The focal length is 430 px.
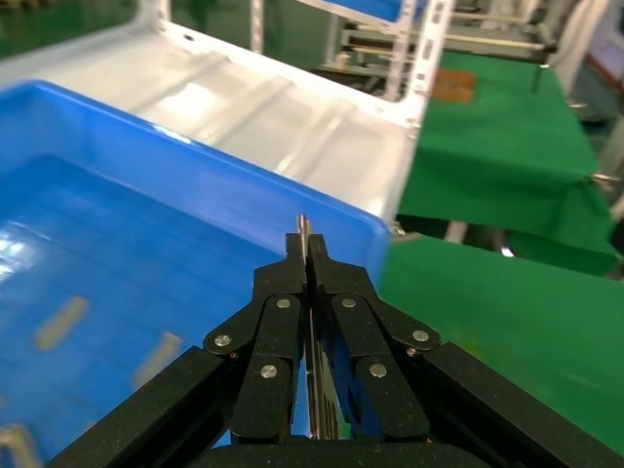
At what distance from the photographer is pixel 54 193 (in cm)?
35.8

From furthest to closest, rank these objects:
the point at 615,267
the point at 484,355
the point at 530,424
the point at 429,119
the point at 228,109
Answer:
the point at 429,119, the point at 615,267, the point at 484,355, the point at 228,109, the point at 530,424

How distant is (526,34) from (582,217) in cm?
150.3

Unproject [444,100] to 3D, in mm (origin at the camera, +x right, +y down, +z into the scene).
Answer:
(474, -482, 1584)

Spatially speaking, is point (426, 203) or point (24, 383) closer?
point (24, 383)

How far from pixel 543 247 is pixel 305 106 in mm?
1024

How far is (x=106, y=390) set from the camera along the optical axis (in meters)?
0.24

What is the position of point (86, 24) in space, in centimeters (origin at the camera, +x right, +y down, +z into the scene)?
(-168.5, -156.3, 303.2)

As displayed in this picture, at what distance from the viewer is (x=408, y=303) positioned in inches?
29.34

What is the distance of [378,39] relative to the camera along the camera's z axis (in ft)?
7.79

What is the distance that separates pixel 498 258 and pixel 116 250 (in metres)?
0.75

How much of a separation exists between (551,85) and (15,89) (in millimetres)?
1999

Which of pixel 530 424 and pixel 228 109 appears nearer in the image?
pixel 530 424

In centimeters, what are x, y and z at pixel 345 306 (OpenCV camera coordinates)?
(0.9, 2.0, 11.7)

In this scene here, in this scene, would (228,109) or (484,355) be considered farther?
(484,355)

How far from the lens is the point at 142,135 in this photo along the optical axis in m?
0.35

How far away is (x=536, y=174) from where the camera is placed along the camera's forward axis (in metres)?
1.25

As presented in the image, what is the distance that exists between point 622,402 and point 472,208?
2.629 ft

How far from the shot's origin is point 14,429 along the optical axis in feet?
0.71

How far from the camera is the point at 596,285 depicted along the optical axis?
0.83m

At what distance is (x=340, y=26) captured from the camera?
238.4cm

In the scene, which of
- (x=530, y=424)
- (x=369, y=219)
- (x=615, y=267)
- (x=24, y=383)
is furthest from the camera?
(x=615, y=267)

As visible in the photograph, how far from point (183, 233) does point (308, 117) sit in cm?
32.3
